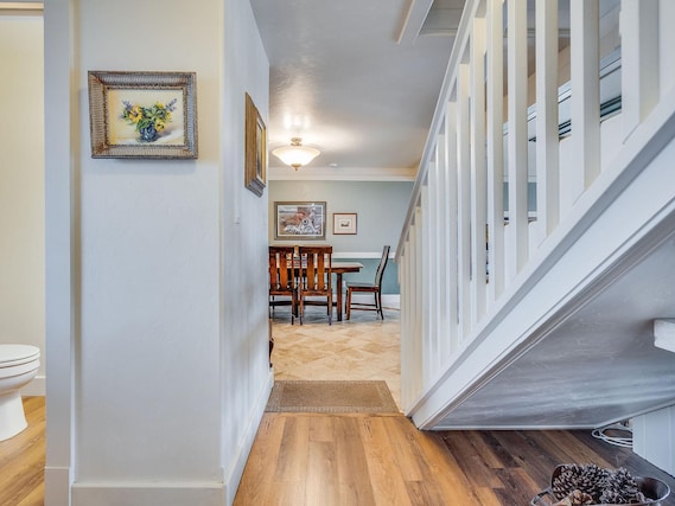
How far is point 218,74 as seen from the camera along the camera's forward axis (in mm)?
1423

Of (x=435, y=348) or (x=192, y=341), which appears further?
(x=435, y=348)

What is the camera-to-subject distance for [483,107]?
1.28 metres

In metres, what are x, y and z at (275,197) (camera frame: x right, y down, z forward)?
(-1.03, -0.92, 6.88)

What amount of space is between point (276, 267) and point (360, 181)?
2.54 meters

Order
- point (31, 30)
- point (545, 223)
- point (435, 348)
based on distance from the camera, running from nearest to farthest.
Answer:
point (545, 223) < point (435, 348) < point (31, 30)

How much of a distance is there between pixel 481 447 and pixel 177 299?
60.2 inches

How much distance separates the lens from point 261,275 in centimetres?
243

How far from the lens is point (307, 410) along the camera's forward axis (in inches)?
93.1

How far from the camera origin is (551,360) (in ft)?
4.24

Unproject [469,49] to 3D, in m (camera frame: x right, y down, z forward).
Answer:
(0.42, -0.66, 1.36)

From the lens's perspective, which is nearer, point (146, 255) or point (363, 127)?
point (146, 255)

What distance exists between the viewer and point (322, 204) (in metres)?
6.88

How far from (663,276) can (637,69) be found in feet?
1.40

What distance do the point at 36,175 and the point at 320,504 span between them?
249cm

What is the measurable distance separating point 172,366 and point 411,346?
1.26m

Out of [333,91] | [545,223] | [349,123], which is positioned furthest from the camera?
[349,123]

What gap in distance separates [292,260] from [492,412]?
10.6ft

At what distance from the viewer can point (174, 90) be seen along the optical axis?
54.4 inches

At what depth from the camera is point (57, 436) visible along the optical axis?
4.58 ft

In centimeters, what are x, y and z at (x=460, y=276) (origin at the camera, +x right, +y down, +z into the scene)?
(41, 8, 140)

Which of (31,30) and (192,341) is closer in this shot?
(192,341)

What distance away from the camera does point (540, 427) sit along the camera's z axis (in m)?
2.15
